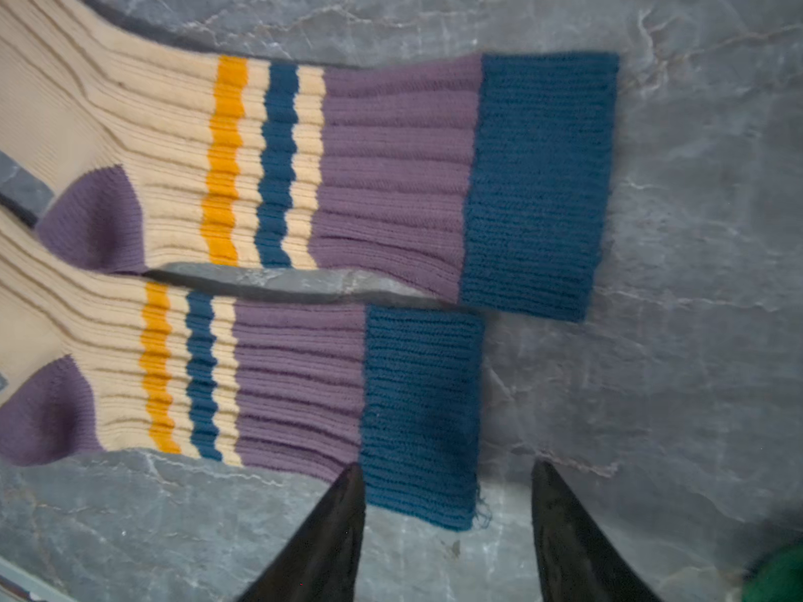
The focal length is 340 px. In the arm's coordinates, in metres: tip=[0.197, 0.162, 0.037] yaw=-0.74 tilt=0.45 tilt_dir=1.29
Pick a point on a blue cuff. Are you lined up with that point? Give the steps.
Blue cuff: pixel (419, 417)
Where the gripper would land: (461, 443)
Error right in the image: about -0.015 m
Error up in the image: about 0.007 m
Image right, in the arm's axes = (cos(yaw), sin(yaw)) = (cos(-0.74), sin(-0.74)) = (0.738, -0.674)
Image up, in the arm's axes = (-sin(yaw), cos(yaw)) = (0.674, 0.738)
Move = error right * image right + error up * image up = -0.015 * (0.738, -0.674) + 0.007 * (0.674, 0.738) = (-0.006, 0.015) m
Target = tip + move = (0.197, 0.162) + (-0.006, 0.015) = (0.191, 0.177) m
Length of the move = sqrt((-0.006)^2 + 0.015^2) = 0.016 m
Lined up (within 0.02 m)? 0.016 < 0.02, so yes
